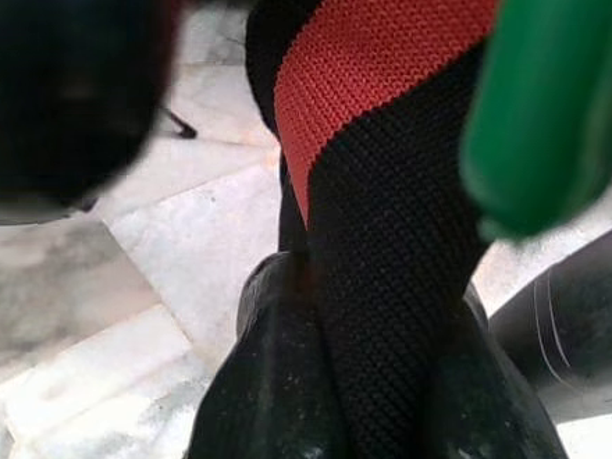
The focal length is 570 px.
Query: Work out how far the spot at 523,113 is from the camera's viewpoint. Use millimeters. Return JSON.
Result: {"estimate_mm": 62}
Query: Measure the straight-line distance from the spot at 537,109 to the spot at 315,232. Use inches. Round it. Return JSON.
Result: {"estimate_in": 1}
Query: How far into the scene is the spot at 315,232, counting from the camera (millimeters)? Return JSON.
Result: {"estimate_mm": 66}
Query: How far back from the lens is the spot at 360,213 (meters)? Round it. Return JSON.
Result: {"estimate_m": 0.06}
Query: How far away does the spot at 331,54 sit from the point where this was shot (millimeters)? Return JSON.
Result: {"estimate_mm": 66}
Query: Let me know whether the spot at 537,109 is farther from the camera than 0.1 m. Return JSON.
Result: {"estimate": false}
